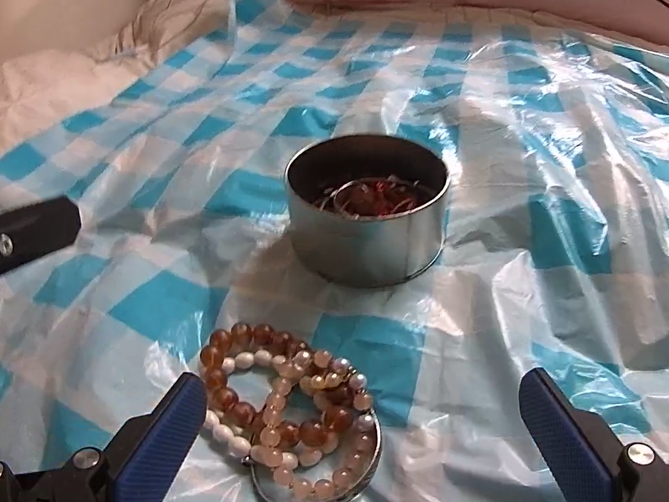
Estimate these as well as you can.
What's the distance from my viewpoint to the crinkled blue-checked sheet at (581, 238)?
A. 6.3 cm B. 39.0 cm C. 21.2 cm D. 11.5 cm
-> C
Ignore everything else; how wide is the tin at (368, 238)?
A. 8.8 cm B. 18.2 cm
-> A
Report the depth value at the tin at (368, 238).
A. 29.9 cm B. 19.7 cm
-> B
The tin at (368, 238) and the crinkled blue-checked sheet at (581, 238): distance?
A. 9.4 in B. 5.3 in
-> B
